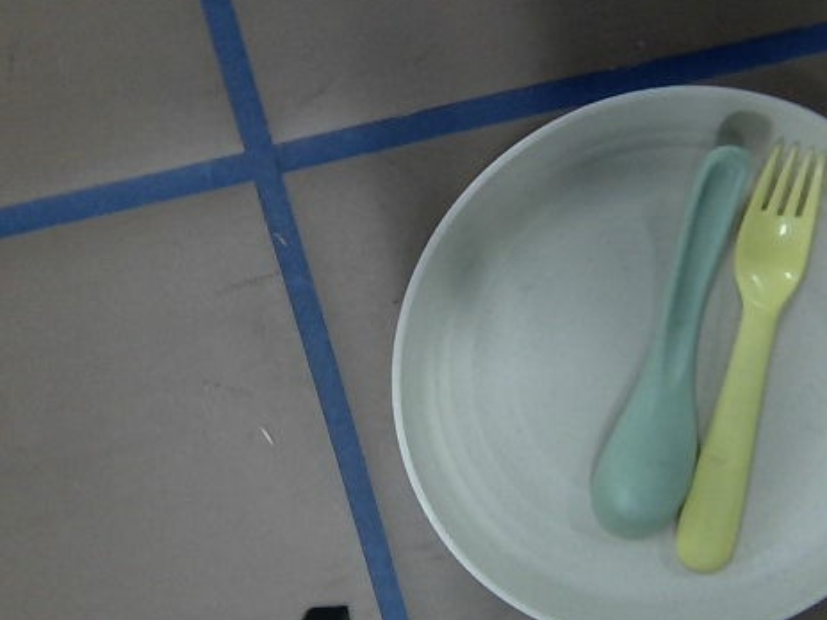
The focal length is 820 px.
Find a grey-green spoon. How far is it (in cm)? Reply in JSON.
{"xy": [646, 464], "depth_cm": 28.4}
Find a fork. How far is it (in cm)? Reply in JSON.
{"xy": [772, 246], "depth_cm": 27.2}
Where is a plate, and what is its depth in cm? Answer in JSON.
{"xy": [535, 291], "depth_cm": 27.2}
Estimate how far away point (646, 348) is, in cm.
28.3
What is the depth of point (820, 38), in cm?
26.7
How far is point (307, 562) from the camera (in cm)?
29.0
